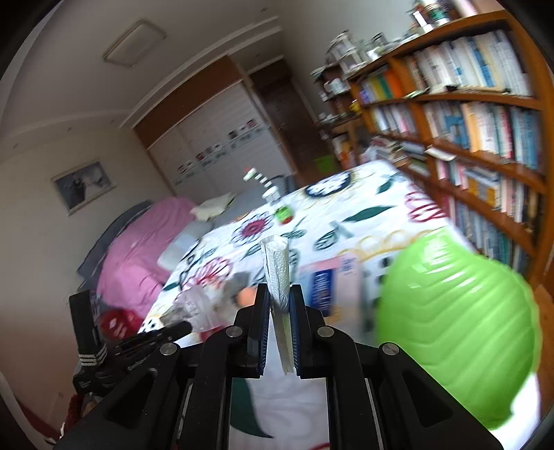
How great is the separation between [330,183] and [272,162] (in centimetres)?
329.2

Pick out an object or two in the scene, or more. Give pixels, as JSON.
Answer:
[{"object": "white mesh-textured roll", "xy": [277, 273]}]

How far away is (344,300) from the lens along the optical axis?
8.69 inches

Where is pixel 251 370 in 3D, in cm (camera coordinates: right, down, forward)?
(-1.0, 5.1, 6.8)

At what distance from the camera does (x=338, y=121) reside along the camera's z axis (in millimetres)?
1827

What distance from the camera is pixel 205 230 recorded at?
2.01m

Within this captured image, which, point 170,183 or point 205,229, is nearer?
point 205,229

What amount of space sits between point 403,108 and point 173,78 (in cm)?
362.4

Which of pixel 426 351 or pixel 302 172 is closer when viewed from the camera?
pixel 426 351

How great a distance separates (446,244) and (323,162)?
9.832 feet

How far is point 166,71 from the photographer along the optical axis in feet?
7.86

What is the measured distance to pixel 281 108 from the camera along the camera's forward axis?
4.71 metres

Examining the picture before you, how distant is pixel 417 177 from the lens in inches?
47.00

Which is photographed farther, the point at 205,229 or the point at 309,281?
the point at 205,229

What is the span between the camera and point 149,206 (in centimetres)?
288.2

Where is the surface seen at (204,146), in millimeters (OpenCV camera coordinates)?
(-1364, -1643, 3551)

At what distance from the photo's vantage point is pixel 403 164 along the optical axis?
50.83 inches

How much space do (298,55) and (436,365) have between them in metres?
4.31
